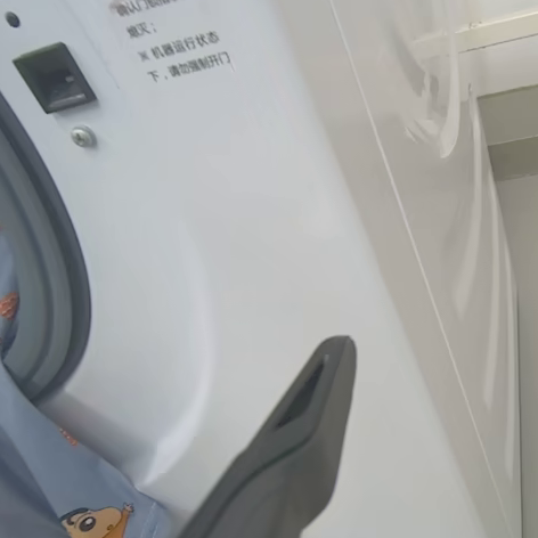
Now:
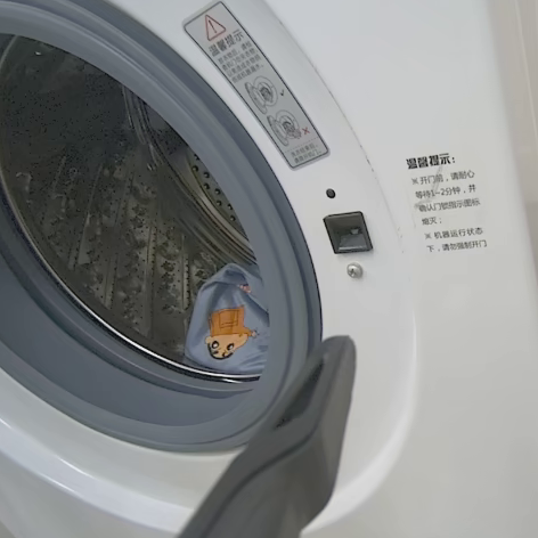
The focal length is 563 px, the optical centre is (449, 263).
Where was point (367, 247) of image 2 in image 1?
[87, 98]
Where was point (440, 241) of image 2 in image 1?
[163, 61]
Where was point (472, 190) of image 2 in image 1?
out of view
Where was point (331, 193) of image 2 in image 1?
[12, 19]
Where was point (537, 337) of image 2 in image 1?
[335, 194]
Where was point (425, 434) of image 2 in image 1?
[231, 348]
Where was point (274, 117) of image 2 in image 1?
out of view
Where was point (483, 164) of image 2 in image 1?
out of view
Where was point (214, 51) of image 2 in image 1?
out of view
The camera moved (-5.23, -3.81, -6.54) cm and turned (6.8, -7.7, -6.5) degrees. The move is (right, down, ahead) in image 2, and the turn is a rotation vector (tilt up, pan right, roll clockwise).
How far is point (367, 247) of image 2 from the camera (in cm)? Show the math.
Match in image 1: (87, 98)
Lens distortion: too large to triangulate
Depth ≈ 27.8 cm
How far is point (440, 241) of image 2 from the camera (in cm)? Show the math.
Match in image 1: (163, 61)
Lens distortion: small
With the camera's turn undone = (163, 61) rotated by (-6.8, 7.7, 6.5) degrees = (279, 118)
Shift in x = 279 − 440 = -161 px
Pixels from centre = 279 − 449 = -170 px
Depth = (focal length × move right − pixels from centre × move ahead) ÷ shift = (563 × (-5.23) − (-170) × (-6.54)) ÷ (-161) = (-2944.49 − 1111.8) ÷ (-161) = -4056.29 ÷ (-161) = 25.2 cm
